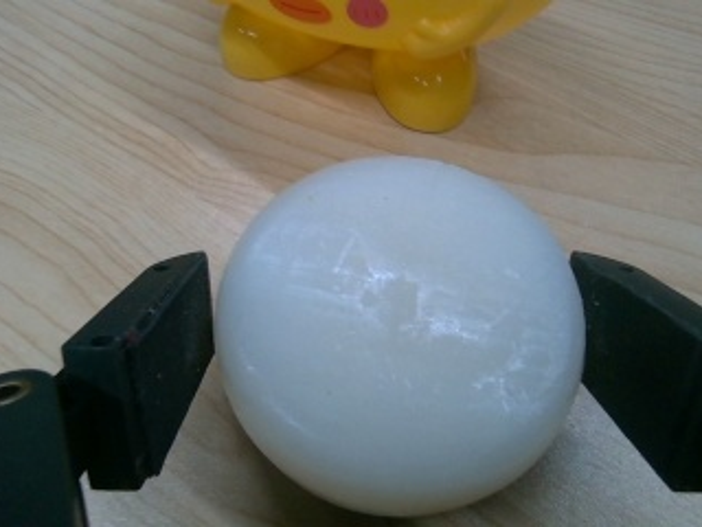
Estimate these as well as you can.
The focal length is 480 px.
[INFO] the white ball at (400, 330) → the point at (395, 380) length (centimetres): 0.8
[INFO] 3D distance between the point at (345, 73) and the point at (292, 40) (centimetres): 2.1
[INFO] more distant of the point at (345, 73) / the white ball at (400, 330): point at (345, 73)
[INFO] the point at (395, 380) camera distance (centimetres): 7.1
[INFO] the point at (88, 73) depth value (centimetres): 16.3
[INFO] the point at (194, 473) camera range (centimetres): 9.8
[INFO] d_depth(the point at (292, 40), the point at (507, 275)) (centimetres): 7.4
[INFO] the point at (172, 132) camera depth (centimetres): 14.8
